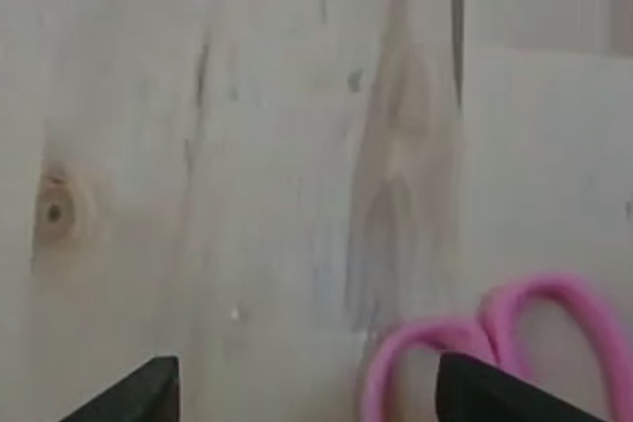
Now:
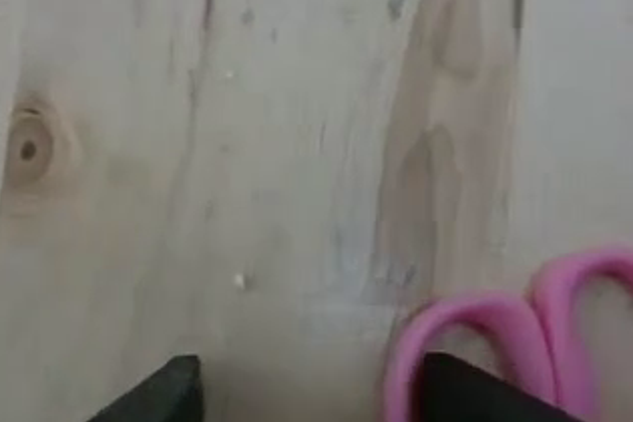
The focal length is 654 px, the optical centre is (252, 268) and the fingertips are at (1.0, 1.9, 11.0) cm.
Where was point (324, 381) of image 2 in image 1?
[308, 396]
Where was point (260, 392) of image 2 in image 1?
[253, 408]
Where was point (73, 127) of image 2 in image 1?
[90, 192]
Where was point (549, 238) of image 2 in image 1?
[495, 267]
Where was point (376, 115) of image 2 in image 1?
[344, 170]
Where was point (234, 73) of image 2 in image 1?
[223, 141]
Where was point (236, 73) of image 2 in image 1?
[225, 141]
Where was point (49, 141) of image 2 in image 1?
[71, 205]
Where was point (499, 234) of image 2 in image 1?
[451, 265]
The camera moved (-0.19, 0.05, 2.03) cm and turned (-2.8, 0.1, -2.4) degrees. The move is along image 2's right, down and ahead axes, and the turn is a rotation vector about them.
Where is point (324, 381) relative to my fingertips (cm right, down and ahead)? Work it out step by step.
In image 1: (308, 396)
Lens distortion: small
Without the rotation = (308, 396) rotated by (2.8, -0.1, 2.4) degrees = (302, 365)
Disparity in x = 302 − 324 = -22 px
Pixels from centre = 302 − 252 = 50 px
Depth = (focal length × move right − pixels from centre × move ahead) / disparity = (654 × (-0.19) − 50 × 2.03) / (-22) = (-124.26 − 101.5) / (-22) = -225.76 / (-22) = 10.3 cm
Right of the camera = (x − centre x) × depth / focal length = (324 − 252) × 10.3 / 654 = 1.1 cm
Down from the camera = (y − centre y) × depth / focal length = (381 − 268) × 10.3 / 654 = 1.8 cm
Offset = (right, down, depth) − fingertips = (1.1, 1.8, 10.3) − (1.0, 1.9, 11.0) = (0.1, -0.1, -0.7) cm
Is that point where the fingertips would close? yes
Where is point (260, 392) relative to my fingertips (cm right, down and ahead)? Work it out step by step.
In image 1: (253, 408)
Lens distortion: small
Without the rotation = (253, 408) rotated by (2.8, -0.1, 2.4) degrees = (247, 375)
Disparity in y = 375 − 392 = -17 px
Pixels from centre = 375 − 268 = 107 px
Depth = (focal length × move down − pixels from centre × move ahead) / disparity = (654 × 0.05 − 107 × 2.03) / (-17) = (32.7 − 217.21) / (-17) = -184.51 / (-17) = 10.9 cm
Right of the camera = (x − centre x) × depth / focal length = (260 − 252) × 10.9 / 654 = 0.1 cm
Down from the camera = (y − centre y) × depth / focal length = (392 − 268) × 10.9 / 654 = 2.1 cm
Offset = (right, down, depth) − fingertips = (0.1, 2.1, 10.9) − (1.0, 1.9, 11.0) = (-0.9, 0.2, -0.1) cm
Is that point where the fingertips would close? yes
